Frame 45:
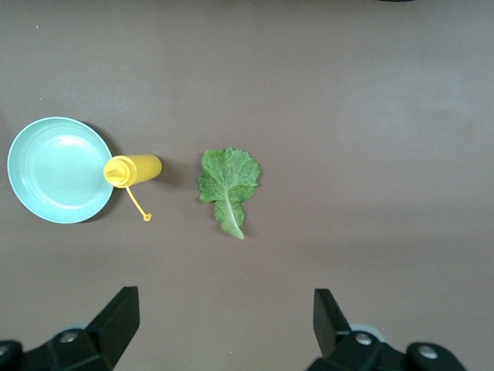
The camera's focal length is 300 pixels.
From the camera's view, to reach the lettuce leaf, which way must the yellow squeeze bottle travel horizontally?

Right

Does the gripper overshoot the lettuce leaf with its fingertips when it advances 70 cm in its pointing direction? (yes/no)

Yes

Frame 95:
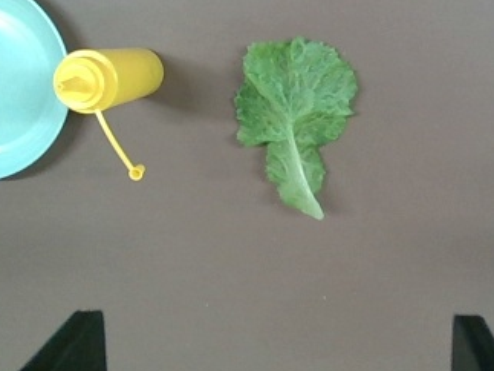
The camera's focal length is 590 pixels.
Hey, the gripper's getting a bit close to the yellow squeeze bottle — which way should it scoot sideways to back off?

Right

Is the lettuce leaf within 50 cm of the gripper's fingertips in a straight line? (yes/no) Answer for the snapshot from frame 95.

Yes

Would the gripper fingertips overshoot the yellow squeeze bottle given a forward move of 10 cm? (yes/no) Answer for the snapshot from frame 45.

No

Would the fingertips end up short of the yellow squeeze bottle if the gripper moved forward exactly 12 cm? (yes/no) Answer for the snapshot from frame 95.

Yes

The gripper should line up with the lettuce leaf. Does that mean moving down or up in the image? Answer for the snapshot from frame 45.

Up

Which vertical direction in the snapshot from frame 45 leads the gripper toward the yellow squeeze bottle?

Up

